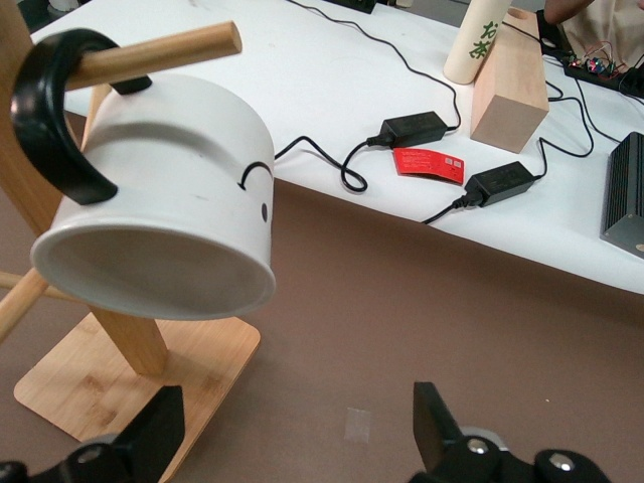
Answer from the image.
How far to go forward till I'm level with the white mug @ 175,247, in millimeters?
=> 26 mm
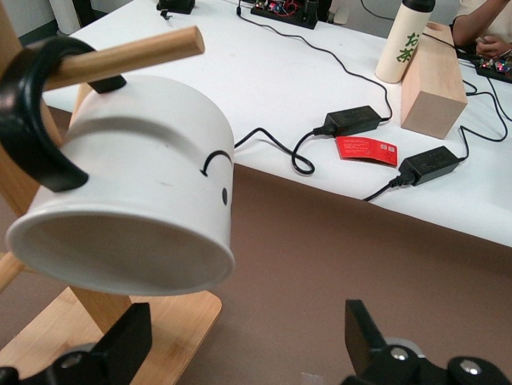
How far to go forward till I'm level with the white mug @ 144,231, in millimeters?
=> 13 mm
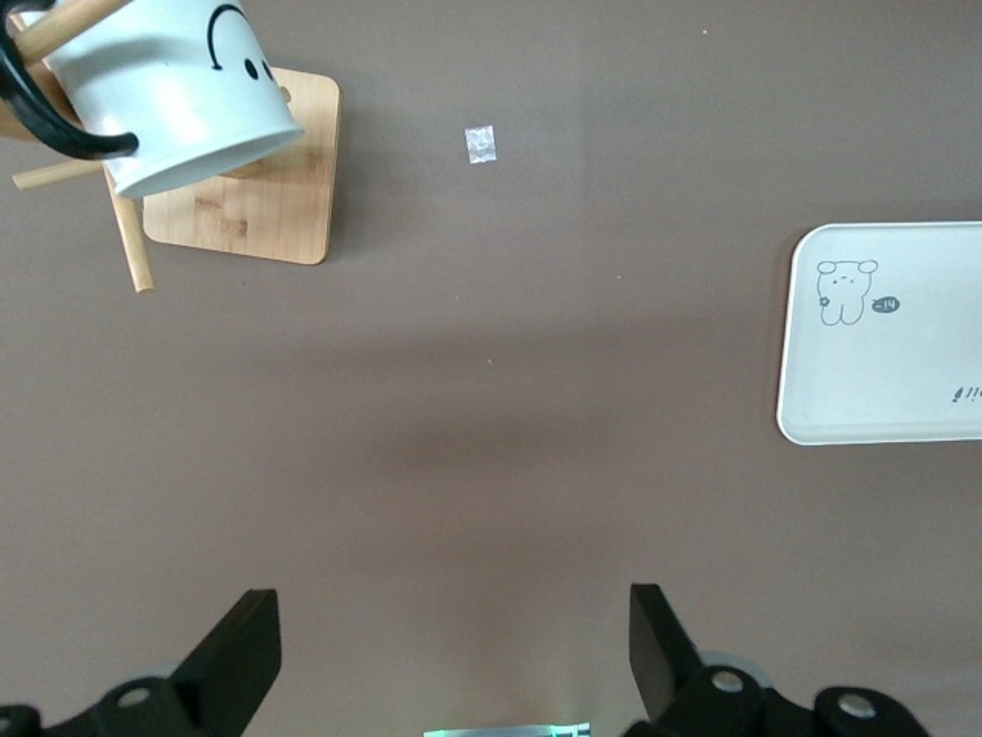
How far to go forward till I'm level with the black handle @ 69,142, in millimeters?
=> 82 mm
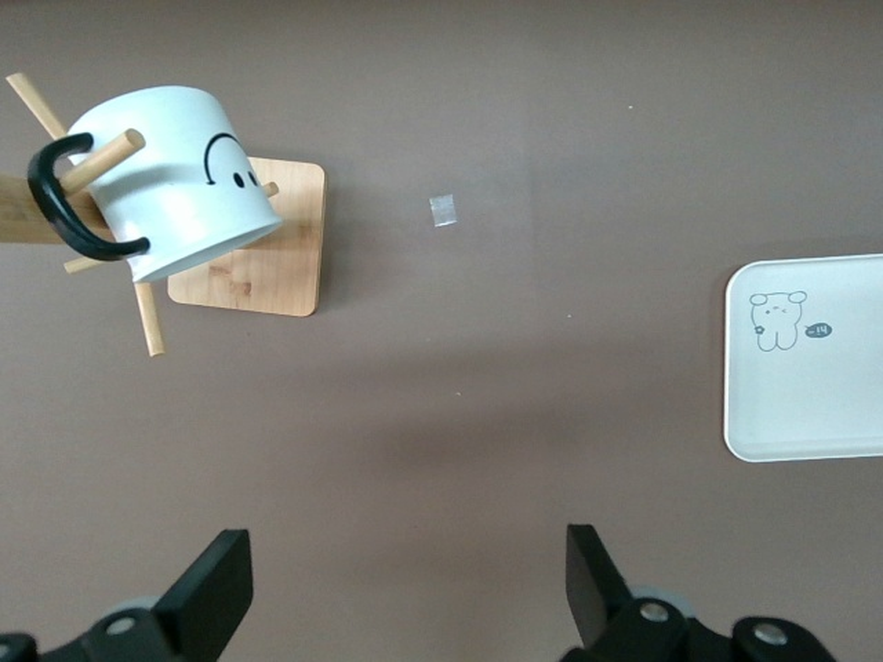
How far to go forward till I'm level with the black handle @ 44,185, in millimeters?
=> 101 mm
